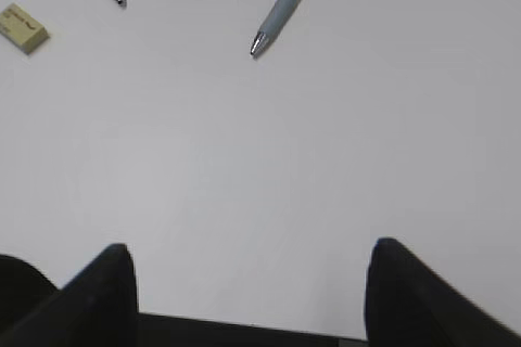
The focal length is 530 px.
Query: Gripper needs to face the pen near x=275, y=17. What's the shift across and up/down? I need it in millimeters.
Result: right 20 millimetres, up 17 millimetres
Query: The eraser near x=14, y=23 — left of the gripper or not? (Y/N)
Result: Y
Query: What distance along the pointing axis separates the jaws from the pen near x=275, y=17? I need it in millimeters.
Result: approximately 277 millimetres
